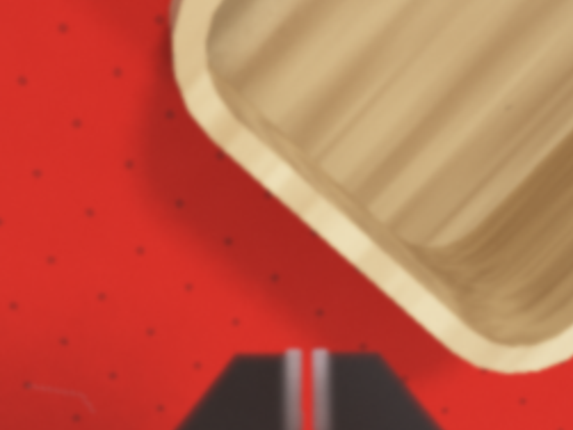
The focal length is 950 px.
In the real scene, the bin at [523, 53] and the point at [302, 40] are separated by 0.048 m, point to point.
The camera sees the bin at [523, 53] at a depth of 0.206 m.
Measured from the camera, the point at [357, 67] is 0.202 m away.
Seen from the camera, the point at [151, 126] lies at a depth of 0.203 m.
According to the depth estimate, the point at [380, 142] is 0.207 m from the camera.
